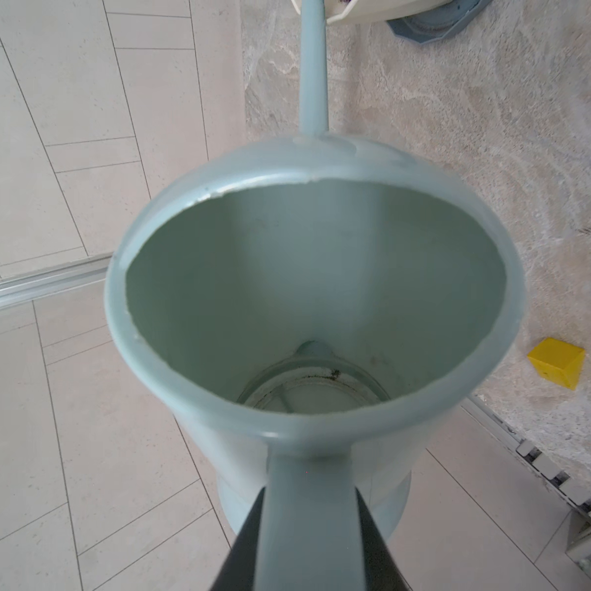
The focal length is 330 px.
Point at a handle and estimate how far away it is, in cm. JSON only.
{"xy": [311, 557], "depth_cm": 4.8}
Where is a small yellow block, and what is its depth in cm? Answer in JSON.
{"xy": [557, 358], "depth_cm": 27.8}
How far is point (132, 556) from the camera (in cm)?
32.2
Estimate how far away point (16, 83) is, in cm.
44.8
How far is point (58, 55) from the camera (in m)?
0.459
